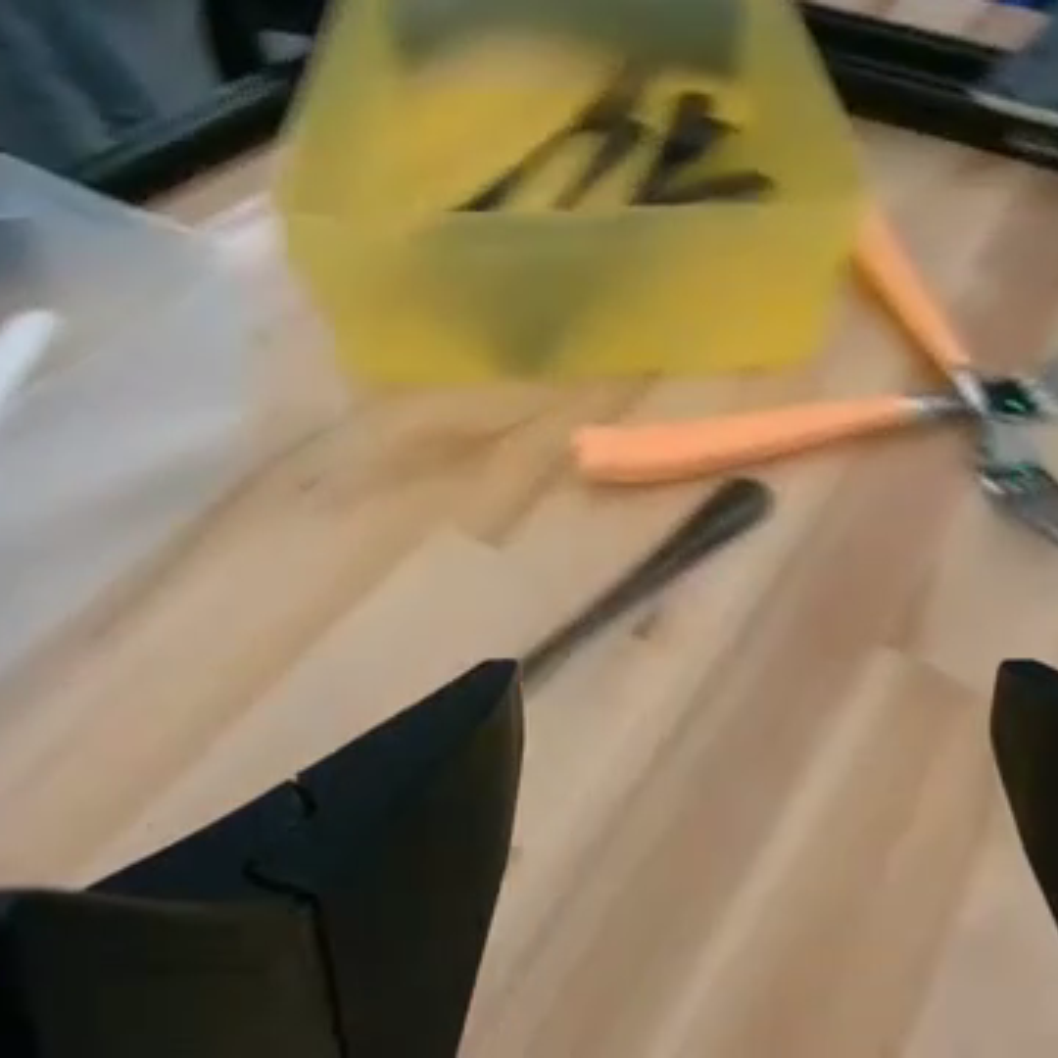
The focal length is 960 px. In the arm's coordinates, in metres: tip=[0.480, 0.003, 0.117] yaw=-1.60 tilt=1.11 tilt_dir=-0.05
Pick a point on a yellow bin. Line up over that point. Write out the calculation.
Yellow bin: pixel (601, 289)
Where the gripper would land: (699, 1025)
Error right in the picture ≈ -0.031 m
Error up in the picture ≈ 0.205 m
Picture right, in the arm's axes = (cos(yaw), sin(yaw)) = (cos(-1.60), sin(-1.60)) = (-0.029, -1.000)
Picture up, in the arm's axes = (-sin(yaw), cos(yaw)) = (1.000, -0.029)
Move = error right * picture right + error up * picture up = -0.031 * (-0.029, -1.000) + 0.205 * (1.000, -0.029) = (0.206, 0.025) m
Target = tip + move = (0.480, 0.003) + (0.206, 0.025) = (0.686, 0.028) m
Length of the move = sqrt(0.206^2 + 0.025^2) = 0.208 m
Lined up already (within 0.02 m)? 0.208 >= 0.02, so no
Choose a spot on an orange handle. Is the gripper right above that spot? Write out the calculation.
Orange handle: pixel (680, 451)
Where the gripper would land: (699, 1025)
Error right in the picture ≈ -0.005 m
Error up in the picture ≈ 0.161 m
Picture right, in the arm's axes = (cos(yaw), sin(yaw)) = (cos(-1.60), sin(-1.60)) = (-0.029, -1.000)
Picture up, in the arm's axes = (-sin(yaw), cos(yaw)) = (1.000, -0.029)
Move = error right * picture right + error up * picture up = -0.005 * (-0.029, -1.000) + 0.161 * (1.000, -0.029) = (0.161, 0.000) m
Target = tip + move = (0.480, 0.003) + (0.161, 0.000) = (0.641, 0.003) m
Length of the move = sqrt(0.161^2 + 0.000^2) = 0.161 m
Lined up (within 0.02 m)? 0.161 >= 0.02, so no
